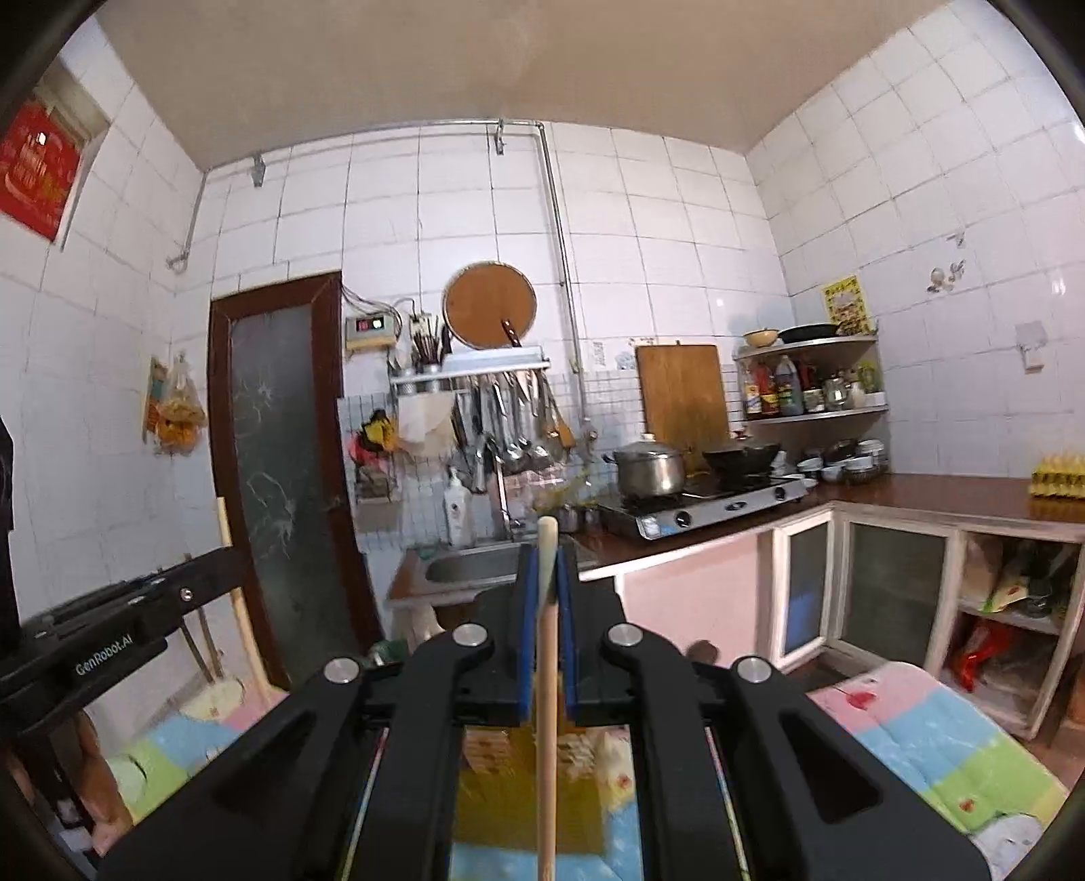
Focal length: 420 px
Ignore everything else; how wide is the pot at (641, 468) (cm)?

22.5cm.

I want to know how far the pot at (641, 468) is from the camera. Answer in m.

1.327m.

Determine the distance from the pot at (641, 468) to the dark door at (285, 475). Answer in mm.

1354mm.

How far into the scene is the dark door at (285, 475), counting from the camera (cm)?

144.1cm.

